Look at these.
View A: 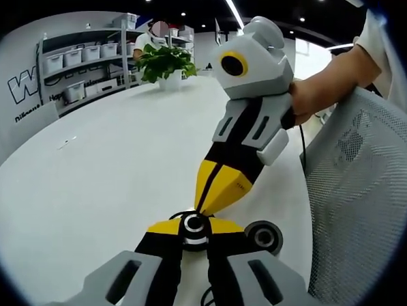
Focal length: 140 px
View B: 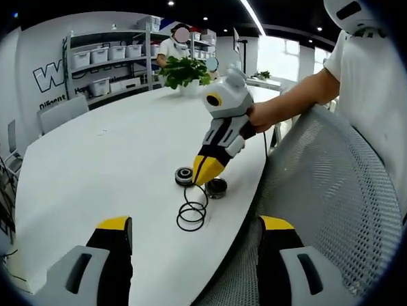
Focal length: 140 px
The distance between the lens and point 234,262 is 0.159 metres.
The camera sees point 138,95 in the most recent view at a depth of 1.147 metres.
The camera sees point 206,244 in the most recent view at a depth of 0.181 metres.
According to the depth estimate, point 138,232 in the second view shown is 0.189 metres from the camera.
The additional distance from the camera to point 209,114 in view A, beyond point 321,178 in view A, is 0.236 metres.
